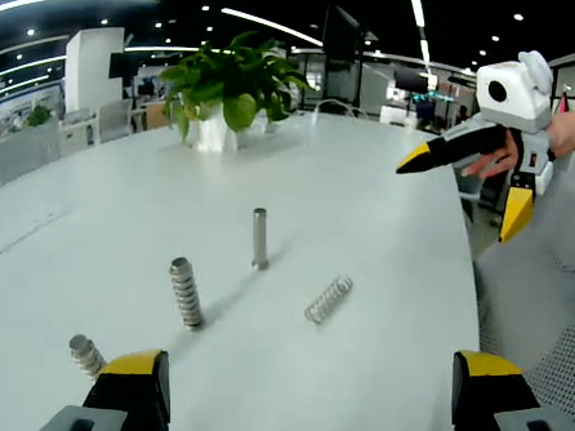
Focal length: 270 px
Q1. From where this photo was taken, how far away is point (457, 272) in inches? Just the number.
A1. 9.8

Q2. What's the 3D distance point (227, 333) to point (114, 87) in inches? Just the number.
A2. 207.1

Q3. Where along the depth axis is point (457, 93), counting from the camera in inches? Just the number.
A3. 180.2

Q4. Which of point (114, 87) and point (341, 316) is at the front, depth-wise?
A4. point (341, 316)

Q5. Figure out whether point (227, 333) or point (107, 234) is nearer the camera.
A5. point (227, 333)

Q6. What distance separates point (371, 398) from the camera in inches? Just the number.
A6. 5.3

